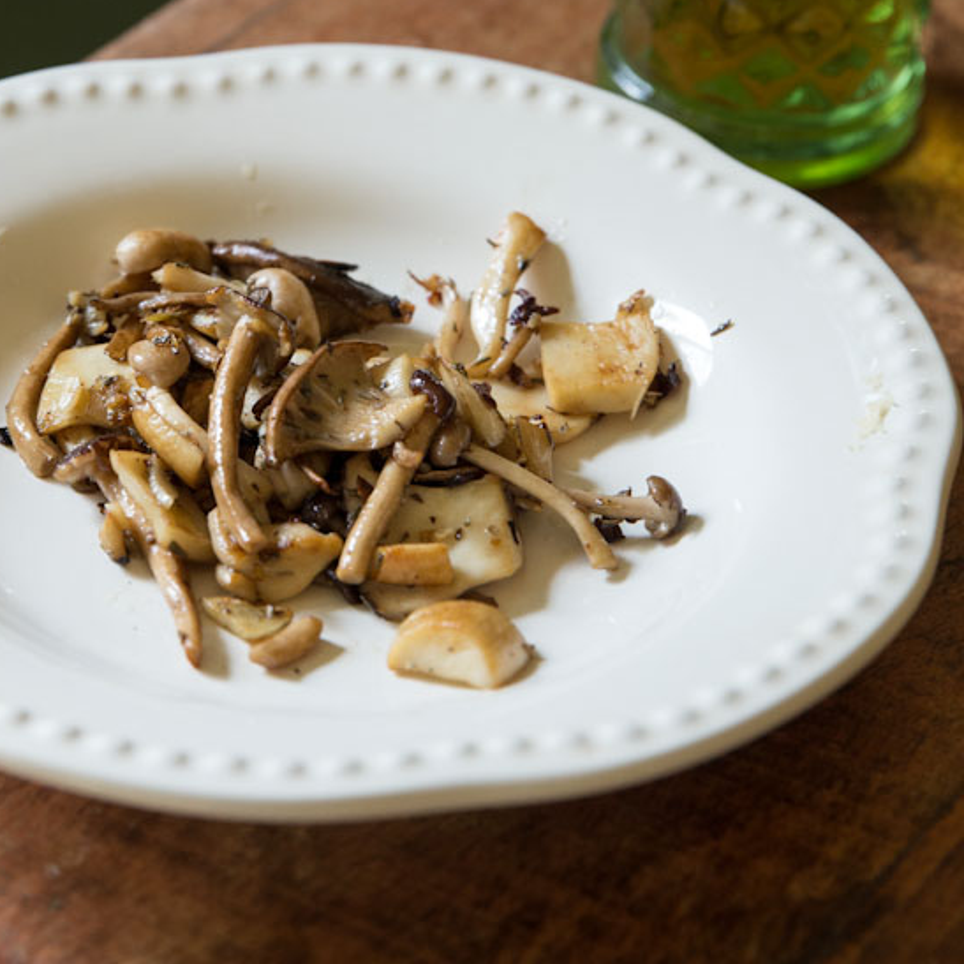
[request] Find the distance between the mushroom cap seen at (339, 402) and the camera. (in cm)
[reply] 70.4 centimetres
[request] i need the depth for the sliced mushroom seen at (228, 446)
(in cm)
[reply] 69.0 centimetres
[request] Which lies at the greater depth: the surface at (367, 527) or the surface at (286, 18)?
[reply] The surface at (286, 18)
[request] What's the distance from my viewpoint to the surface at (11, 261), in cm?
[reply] 74.7 centimetres
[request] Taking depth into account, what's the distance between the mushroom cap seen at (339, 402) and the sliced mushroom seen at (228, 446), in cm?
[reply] 2.6 centimetres
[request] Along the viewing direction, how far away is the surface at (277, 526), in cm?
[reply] 68.5 centimetres
